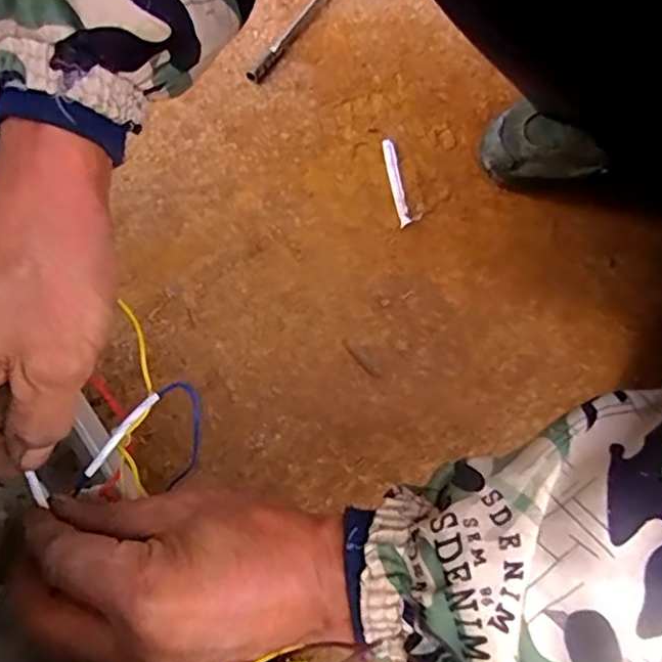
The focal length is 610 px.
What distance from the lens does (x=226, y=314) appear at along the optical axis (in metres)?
0.529

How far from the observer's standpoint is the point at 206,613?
237 millimetres

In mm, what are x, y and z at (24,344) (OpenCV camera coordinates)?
(-112, 5, 222)

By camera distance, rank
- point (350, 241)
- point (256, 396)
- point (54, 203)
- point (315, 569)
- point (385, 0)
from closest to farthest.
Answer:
point (54, 203)
point (315, 569)
point (256, 396)
point (350, 241)
point (385, 0)

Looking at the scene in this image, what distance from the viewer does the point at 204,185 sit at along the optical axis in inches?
22.88

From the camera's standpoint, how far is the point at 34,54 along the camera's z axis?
0.687ft

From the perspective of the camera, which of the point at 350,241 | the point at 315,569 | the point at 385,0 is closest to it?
the point at 315,569

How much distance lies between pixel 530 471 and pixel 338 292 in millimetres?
313

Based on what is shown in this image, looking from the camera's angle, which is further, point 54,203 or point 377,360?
point 377,360

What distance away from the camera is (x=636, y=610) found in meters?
0.231

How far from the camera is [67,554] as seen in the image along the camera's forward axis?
0.790ft

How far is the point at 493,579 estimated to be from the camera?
9.07 inches

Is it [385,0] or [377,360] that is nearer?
[377,360]

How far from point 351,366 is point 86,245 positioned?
0.314 m

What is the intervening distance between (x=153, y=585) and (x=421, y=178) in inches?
17.79

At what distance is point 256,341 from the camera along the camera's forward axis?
521 mm

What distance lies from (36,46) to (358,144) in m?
0.416

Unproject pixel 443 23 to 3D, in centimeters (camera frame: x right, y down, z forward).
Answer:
(12.1, -33.1, 65.6)

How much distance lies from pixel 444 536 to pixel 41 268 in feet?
0.600

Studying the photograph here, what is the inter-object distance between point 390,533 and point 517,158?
1.300ft

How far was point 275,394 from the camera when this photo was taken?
0.504m

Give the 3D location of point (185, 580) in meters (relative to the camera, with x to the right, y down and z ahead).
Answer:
(-0.055, 0.095, 0.233)
